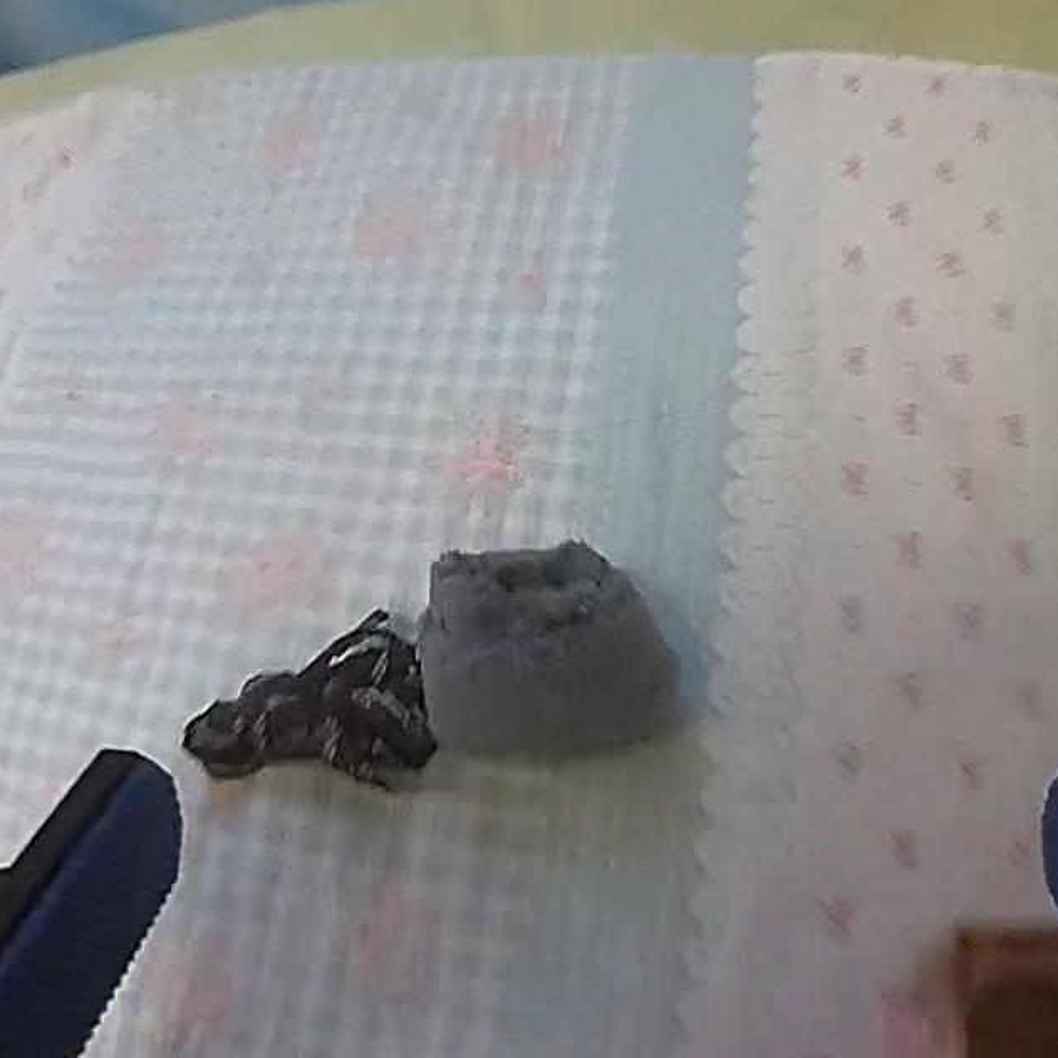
From the camera's view, to reach the grey sock, which way must the dark cloth at (344, 708) travel horizontally?
right
If the gripper fingers can only open to 50 mm, is the grey sock narrow enough to fit between them?
no
